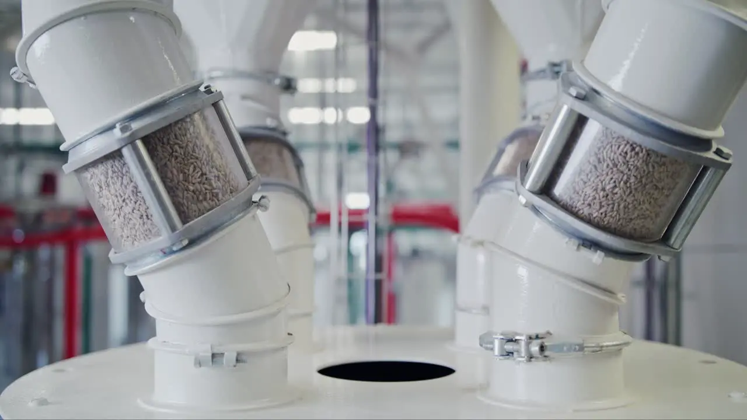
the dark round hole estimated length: 0.20 m.
